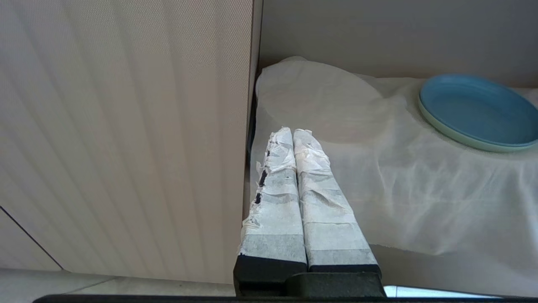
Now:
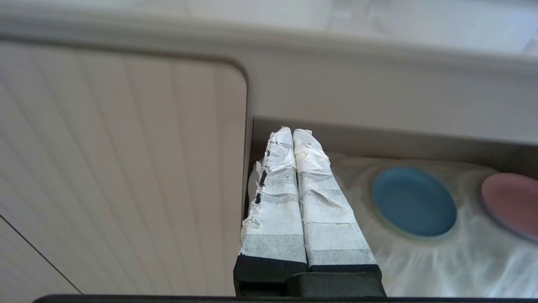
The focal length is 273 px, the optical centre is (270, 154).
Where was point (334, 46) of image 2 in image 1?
out of view
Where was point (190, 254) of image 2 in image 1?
[176, 156]
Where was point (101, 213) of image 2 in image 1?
[28, 60]
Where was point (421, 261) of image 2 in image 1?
[501, 180]
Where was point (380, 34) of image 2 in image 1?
out of view
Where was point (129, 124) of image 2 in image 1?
out of view
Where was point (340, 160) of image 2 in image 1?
[371, 78]
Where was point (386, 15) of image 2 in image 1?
out of view
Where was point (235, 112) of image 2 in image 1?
out of view
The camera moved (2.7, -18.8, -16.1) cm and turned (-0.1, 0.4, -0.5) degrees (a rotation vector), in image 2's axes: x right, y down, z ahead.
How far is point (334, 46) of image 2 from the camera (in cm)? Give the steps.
Match in image 1: out of view, so can't triangulate
Depth by eye ≈ 25.0 cm
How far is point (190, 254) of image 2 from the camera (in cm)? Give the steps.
Match in image 1: (176, 156)
Lens distortion: small
Without the rotation = (176, 156) rotated by (0.1, -0.4, 0.5) degrees = (174, 155)
Shift in y = 155 - 254 = -99 px
Pixels from centre = 155 - 154 = 1 px
Depth = (focal length × move down - pixels from centre × move ahead) / shift = (273 × (-18.8) - 1 × (-16.1)) / (-99) = (-5132.4 - (-16.1)) / (-99) = -5116.3 / (-99) = 51.7 cm
